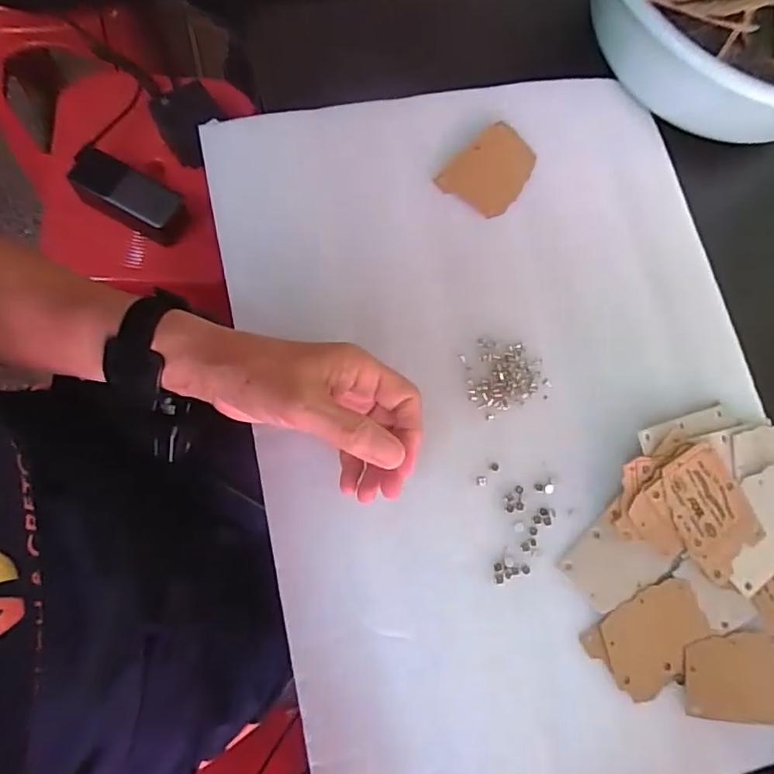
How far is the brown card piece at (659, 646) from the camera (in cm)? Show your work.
Opposite edges: (609, 670), (700, 608)
Physical size: about 7.2 cm
Apparent size = sqrt((700 - 609)^2 + (670 - 608)^2) = 110 px
Focal length: about 560 px
Depth = focal length * physical size / apparent size = 560 * 7.2 / 110 = 36.7 cm
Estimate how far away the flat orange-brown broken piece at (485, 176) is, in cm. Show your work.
Opposite edges: (509, 124), (446, 193)
Physical size: about 7.2 cm
Apparent size = sqrt((509 - 446)^2 + (193 - 124)^2) = 93 px
Depth = focal length * physical size / apparent size = 560 * 7.2 / 93 = 43.4 cm
